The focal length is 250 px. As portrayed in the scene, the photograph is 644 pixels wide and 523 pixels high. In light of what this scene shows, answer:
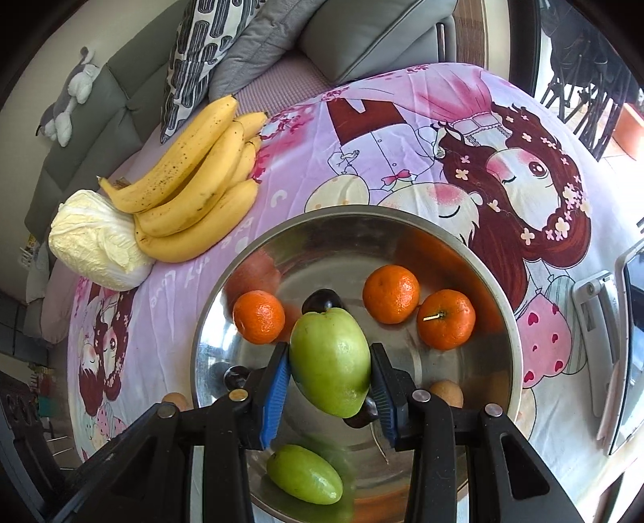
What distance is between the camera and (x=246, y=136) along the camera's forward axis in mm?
236

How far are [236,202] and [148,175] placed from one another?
0.108 m

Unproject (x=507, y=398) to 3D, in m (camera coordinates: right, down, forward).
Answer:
(0.103, 0.065, 0.101)

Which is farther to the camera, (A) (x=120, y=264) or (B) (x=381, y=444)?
(A) (x=120, y=264)

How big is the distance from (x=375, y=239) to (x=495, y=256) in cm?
9.2

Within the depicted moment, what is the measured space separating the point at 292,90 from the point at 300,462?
19.91 inches

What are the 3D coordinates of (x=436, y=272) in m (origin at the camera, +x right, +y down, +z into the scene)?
(0.075, -0.008, 0.156)

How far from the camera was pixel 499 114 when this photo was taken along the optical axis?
178mm

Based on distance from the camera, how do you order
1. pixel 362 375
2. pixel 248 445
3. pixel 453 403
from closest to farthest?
pixel 248 445
pixel 362 375
pixel 453 403

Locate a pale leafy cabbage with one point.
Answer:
(97, 241)

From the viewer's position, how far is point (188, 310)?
23.7 centimetres

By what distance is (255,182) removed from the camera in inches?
9.82

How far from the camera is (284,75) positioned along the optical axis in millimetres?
351

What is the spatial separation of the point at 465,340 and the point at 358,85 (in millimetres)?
358

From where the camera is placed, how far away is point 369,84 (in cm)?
26.7

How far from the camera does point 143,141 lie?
0.717m

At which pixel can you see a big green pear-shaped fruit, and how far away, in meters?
[330, 364], 0.097 meters

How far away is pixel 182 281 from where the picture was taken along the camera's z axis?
0.836 feet

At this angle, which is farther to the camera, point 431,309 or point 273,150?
point 273,150
